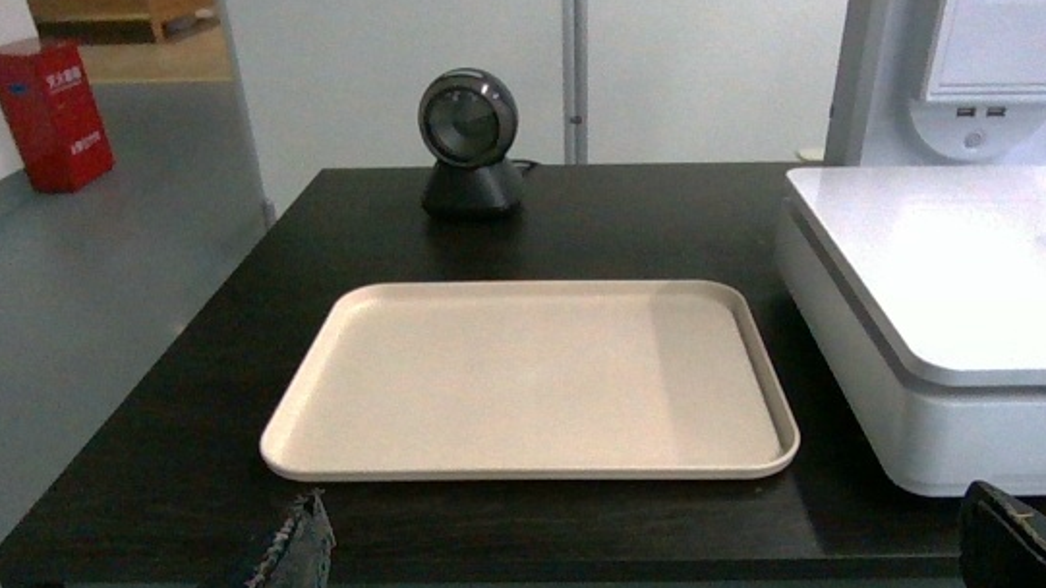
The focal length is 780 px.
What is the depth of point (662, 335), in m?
0.549
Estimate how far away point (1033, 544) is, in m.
0.085
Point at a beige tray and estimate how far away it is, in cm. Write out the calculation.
Pixel: (577, 378)
Endpoints: (290, 383), (773, 378)
Span in pixels = sqrt((773 - 290)**2 + (383 - 378)**2) = 483 px
True span ~ 30.3 cm
Depth = focal length * true span / span in pixels = 780 * 30.3 / 483 = 48.9 cm
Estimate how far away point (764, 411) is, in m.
0.470
